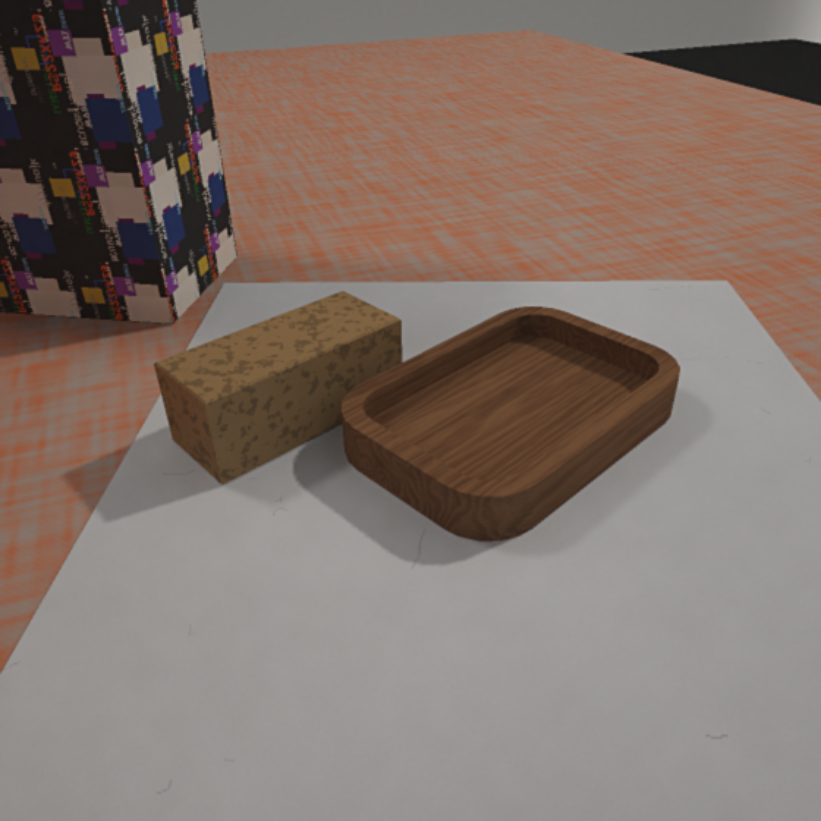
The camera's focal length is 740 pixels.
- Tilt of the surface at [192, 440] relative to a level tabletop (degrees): 90
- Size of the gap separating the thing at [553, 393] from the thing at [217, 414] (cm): 0.4
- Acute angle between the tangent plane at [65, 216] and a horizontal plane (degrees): 90
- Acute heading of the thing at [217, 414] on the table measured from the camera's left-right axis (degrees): 42
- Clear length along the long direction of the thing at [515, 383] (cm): 10.9
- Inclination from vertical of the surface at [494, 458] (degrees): 90
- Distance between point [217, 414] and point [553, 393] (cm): 13.1
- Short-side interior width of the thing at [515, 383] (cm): 6.9
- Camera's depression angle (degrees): 34
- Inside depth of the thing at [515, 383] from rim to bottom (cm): 1.1
